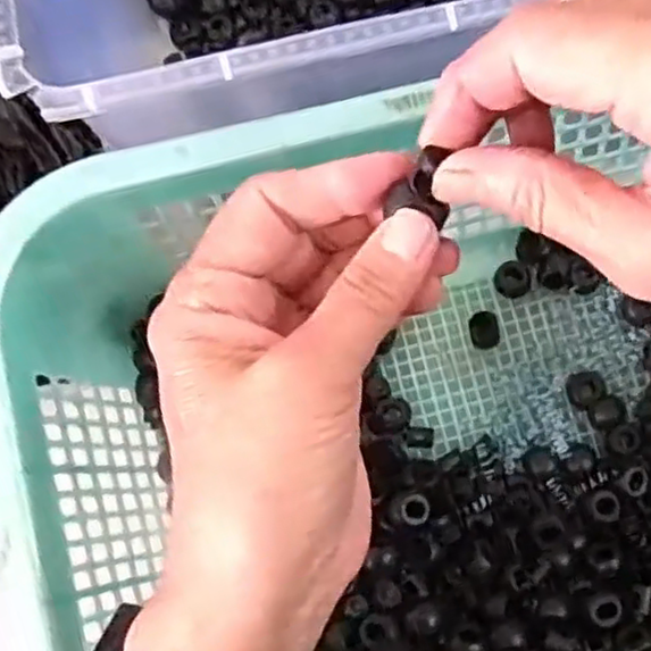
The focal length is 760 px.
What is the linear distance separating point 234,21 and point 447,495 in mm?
283

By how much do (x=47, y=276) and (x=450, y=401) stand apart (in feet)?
0.572

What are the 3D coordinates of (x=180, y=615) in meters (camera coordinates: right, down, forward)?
(-0.036, 0.076, 0.204)

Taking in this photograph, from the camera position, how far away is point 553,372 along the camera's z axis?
1.147ft

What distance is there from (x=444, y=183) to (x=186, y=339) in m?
0.081

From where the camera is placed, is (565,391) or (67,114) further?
(565,391)

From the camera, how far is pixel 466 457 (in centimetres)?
34.2

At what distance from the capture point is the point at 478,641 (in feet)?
0.979

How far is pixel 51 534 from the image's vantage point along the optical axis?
29.1 centimetres

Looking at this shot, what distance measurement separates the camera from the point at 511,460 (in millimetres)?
338

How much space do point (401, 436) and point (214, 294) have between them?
156 mm

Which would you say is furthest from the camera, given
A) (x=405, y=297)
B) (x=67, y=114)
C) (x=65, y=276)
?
(x=65, y=276)

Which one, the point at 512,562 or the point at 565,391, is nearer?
the point at 512,562

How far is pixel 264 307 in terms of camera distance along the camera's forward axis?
228 millimetres

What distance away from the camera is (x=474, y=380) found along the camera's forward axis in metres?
0.362

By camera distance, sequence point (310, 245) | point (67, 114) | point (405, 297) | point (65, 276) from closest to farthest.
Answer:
point (405, 297), point (310, 245), point (67, 114), point (65, 276)

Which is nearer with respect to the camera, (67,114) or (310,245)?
(310,245)

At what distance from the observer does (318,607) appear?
21.1 centimetres

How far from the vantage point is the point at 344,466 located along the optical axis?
0.208m

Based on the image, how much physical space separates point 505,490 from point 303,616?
0.494 feet

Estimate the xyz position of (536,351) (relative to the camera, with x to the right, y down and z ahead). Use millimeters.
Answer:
(103, 13, 356)

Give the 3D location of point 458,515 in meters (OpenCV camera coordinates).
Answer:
(0.059, 0.084, 0.326)

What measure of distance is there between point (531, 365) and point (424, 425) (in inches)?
2.32
